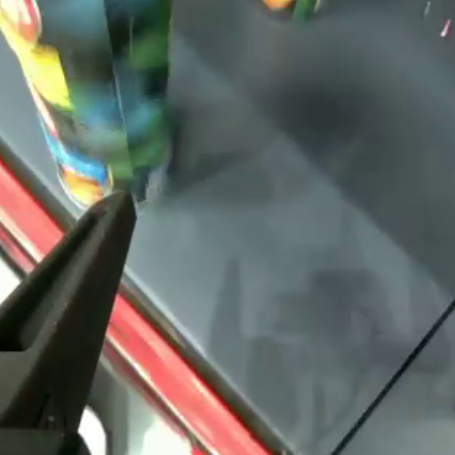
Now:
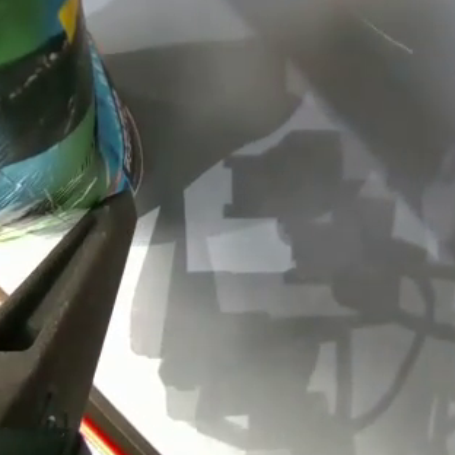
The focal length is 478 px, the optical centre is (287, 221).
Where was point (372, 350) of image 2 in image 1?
[309, 260]
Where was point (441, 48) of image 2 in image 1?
[349, 80]
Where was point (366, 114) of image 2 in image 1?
[300, 119]
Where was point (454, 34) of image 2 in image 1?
[358, 72]
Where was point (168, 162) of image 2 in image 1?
[174, 146]
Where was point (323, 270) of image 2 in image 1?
[274, 210]
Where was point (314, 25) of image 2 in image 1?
[265, 69]
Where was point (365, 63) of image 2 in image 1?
[298, 90]
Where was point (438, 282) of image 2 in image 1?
[354, 219]
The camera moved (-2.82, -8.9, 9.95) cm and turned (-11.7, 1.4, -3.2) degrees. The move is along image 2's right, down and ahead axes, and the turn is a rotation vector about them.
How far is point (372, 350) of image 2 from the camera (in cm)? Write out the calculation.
Same point in image 1: (309, 260)
Lens distortion: small
Corrected for the turn = (309, 260) rotated by (11.7, -1.4, 3.2) degrees = (298, 163)
Parallax in y = 163 - 350 = -187 px
Pixels from centre = 163 - 221 = -58 px
Depth = (focal length × move down - pixels from centre × move ahead) / parallax = (478 × (-8.9) - (-58) × 9.95) / (-187) = (-4254.2 - (-577.1)) / (-187) = -3677.1 / (-187) = 19.7 cm
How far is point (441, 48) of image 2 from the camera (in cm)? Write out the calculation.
Same point in image 1: (349, 80)
Lens distortion: small
Corrected for the turn = (349, 80) rotated by (11.7, -1.4, 3.2) degrees = (353, -30)
Parallax in x = 353 - 441 = -88 px
Pixels from centre = 353 - 287 = 66 px
Depth = (focal length × move right - pixels from centre × move ahead) / parallax = (478 × (-2.82) - 66 × 9.95) / (-88) = (-1347.96 - 656.7) / (-88) = -2004.66 / (-88) = 22.8 cm
